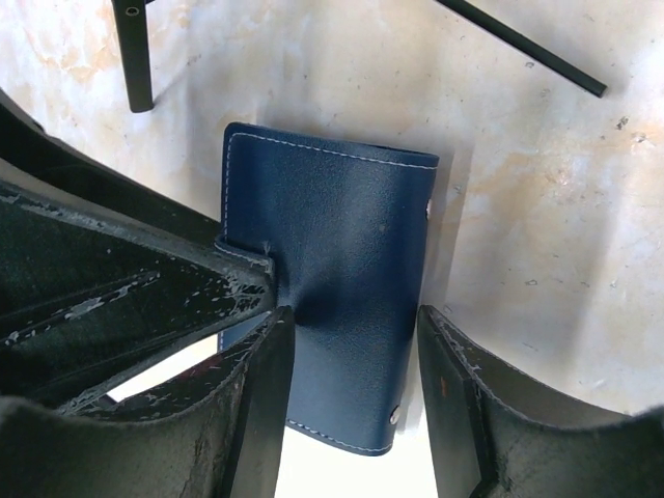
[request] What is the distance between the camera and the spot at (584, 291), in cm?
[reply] 11.9
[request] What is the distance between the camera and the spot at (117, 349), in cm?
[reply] 13.0
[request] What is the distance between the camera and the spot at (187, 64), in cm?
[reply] 19.3
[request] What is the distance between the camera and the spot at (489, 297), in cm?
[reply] 13.6
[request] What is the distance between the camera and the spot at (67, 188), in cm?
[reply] 15.6
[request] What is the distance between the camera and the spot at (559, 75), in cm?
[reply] 11.3
